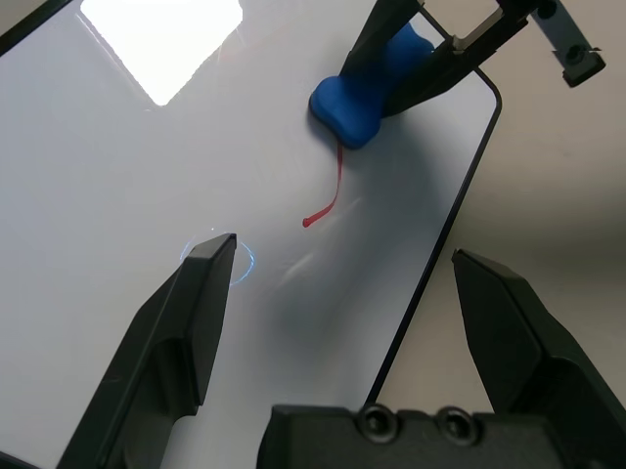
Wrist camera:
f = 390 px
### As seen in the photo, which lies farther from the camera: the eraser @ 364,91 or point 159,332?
The eraser @ 364,91 lies farther out.

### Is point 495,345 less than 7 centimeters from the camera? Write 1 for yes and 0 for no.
0

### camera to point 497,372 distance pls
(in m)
Close to 0.09 meters.

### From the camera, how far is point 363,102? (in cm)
23 centimeters.

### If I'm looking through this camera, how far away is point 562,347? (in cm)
It's about 8 centimeters away.

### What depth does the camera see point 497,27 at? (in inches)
It's 7 inches away.

